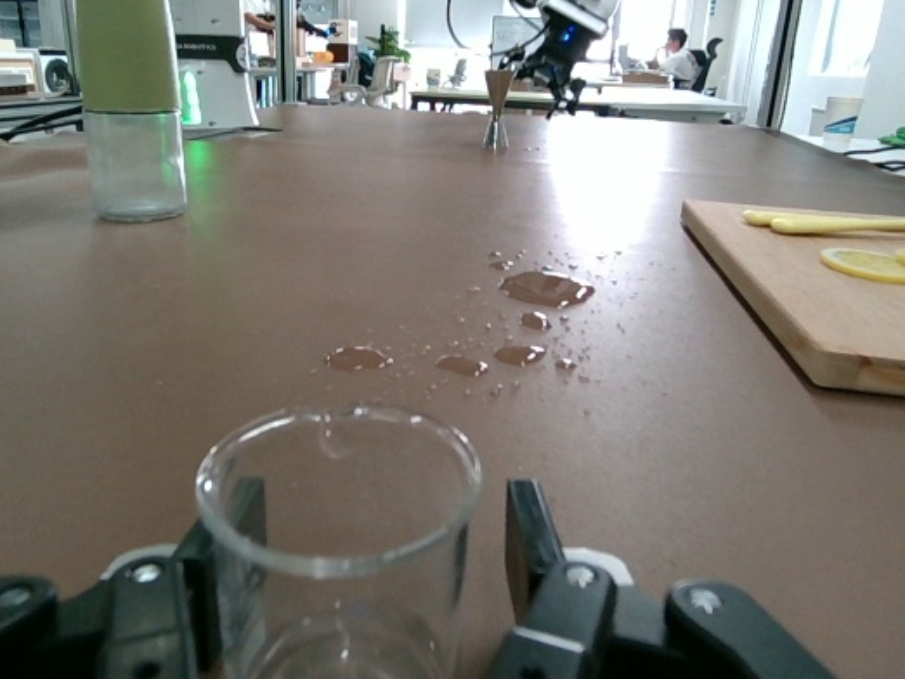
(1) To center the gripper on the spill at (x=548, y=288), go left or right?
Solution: right
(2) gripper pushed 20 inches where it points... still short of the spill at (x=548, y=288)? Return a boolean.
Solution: false
